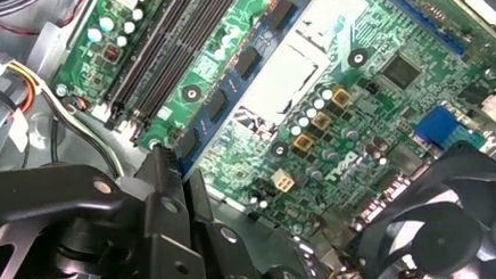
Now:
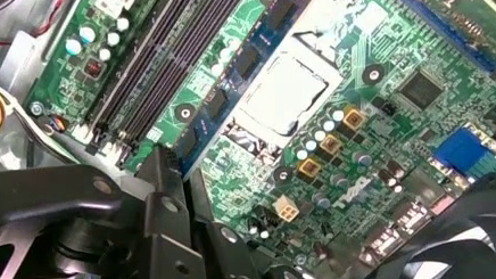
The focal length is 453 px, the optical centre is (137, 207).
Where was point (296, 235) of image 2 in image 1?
[292, 206]
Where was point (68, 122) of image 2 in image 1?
[89, 102]
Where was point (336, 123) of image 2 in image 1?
[325, 102]
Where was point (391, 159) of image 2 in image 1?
[377, 136]
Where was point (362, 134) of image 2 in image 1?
[350, 112]
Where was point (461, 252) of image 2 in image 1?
[435, 211]
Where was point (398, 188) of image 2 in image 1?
[383, 160]
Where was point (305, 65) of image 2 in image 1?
[297, 50]
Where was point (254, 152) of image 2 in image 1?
[253, 128]
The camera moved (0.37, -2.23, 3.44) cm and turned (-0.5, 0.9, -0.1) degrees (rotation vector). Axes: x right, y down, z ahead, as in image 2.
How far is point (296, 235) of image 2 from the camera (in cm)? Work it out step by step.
Match in image 1: (292, 206)
Lens distortion: small
Without the rotation = (292, 206) rotated by (0.5, -0.9, 0.1) degrees = (284, 202)
Shift in y = 202 - 235 = -33 px
Pixels from centre = 202 - 207 = -5 px
Depth = (focal length * move down - pixels from centre * move ahead) / shift = (453 * (-2.23) - (-5) * 3.44) / (-33) = (-1010.19 - (-17.2)) / (-33) = -992.99 / (-33) = 30.1 cm
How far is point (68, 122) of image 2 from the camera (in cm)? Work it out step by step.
Match in image 1: (89, 102)
Lens distortion: small
Without the rotation = (89, 102) rotated by (0.5, -0.9, 0.1) degrees = (82, 98)
Shift in y = 98 - 122 = -24 px
Pixels from centre = 98 - 207 = -109 px
Depth = (focal length * move down - pixels from centre * move ahead) / shift = (453 * (-2.23) - (-109) * 3.44) / (-24) = (-1010.19 - (-374.96)) / (-24) = -635.23 / (-24) = 26.5 cm
